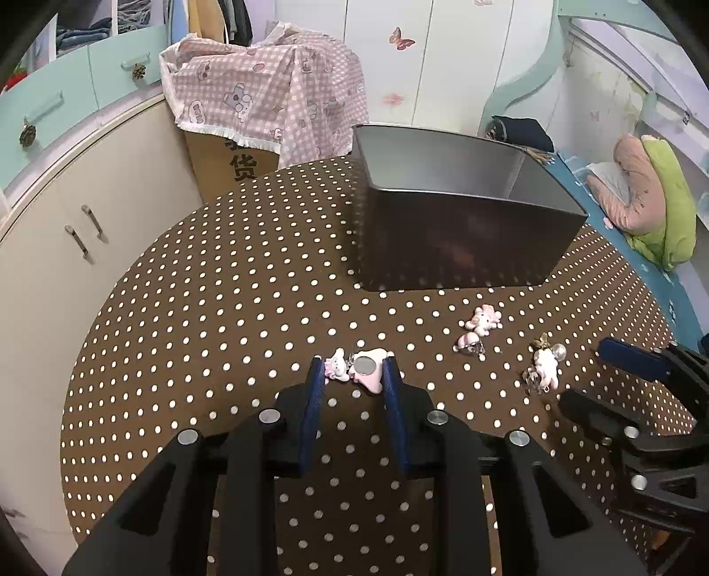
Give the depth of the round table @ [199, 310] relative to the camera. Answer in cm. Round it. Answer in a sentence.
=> The camera's distance to the round table @ [199, 310] comes out to 15 cm.
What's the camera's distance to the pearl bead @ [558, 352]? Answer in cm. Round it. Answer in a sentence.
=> The camera is separated from the pearl bead @ [558, 352] by 13 cm.
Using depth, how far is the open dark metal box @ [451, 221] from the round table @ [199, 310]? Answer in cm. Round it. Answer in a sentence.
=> Measured in 3D, the distance from the open dark metal box @ [451, 221] to the round table @ [199, 310] is 15 cm.
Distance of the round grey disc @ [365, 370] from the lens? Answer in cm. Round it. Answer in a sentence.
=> The estimated depth of the round grey disc @ [365, 370] from the camera is 13 cm.
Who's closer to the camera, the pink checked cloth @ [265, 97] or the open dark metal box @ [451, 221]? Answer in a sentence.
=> Measured from the camera, the closer of the pink checked cloth @ [265, 97] and the open dark metal box @ [451, 221] is the open dark metal box.
